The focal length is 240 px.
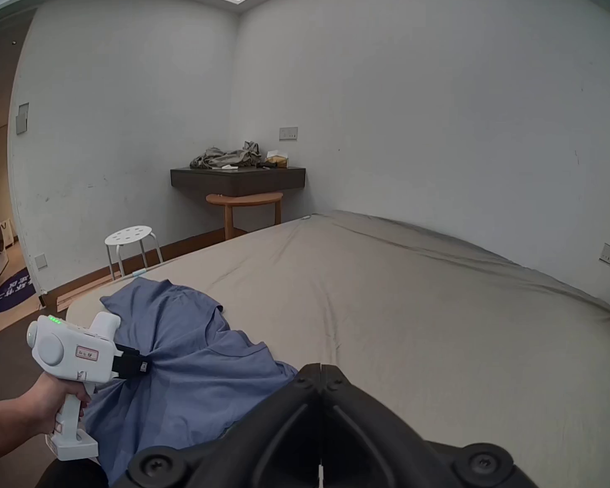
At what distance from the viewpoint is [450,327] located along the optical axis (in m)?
0.490

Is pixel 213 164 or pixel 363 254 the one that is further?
pixel 213 164

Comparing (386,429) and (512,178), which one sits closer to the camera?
(386,429)

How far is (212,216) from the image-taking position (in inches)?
86.28

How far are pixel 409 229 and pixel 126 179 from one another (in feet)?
6.541

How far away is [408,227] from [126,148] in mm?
2029

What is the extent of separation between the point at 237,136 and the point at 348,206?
1244 mm

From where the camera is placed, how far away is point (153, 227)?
5.718 feet

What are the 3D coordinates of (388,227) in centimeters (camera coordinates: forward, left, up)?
(120.9, -44.0, 9.2)

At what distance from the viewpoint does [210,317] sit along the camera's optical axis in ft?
1.567

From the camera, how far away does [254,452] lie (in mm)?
48

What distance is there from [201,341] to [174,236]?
1.805 meters

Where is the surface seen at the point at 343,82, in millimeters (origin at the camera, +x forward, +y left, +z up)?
(1274, -223, 1023)

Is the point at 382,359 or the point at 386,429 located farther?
the point at 382,359

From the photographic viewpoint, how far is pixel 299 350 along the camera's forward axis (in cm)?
43.1

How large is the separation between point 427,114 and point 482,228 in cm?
67.0

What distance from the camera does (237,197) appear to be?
1.256 m

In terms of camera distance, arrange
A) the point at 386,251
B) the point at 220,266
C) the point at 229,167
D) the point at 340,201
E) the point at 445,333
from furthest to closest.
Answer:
the point at 340,201, the point at 229,167, the point at 386,251, the point at 220,266, the point at 445,333

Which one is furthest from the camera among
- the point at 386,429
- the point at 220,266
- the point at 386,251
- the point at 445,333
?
the point at 386,251

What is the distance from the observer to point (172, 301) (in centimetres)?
53.0

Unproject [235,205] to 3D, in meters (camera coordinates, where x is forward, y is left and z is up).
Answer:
(1.144, 0.345, 0.194)

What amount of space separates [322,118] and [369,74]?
42.0 cm

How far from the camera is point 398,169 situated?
123.4 cm
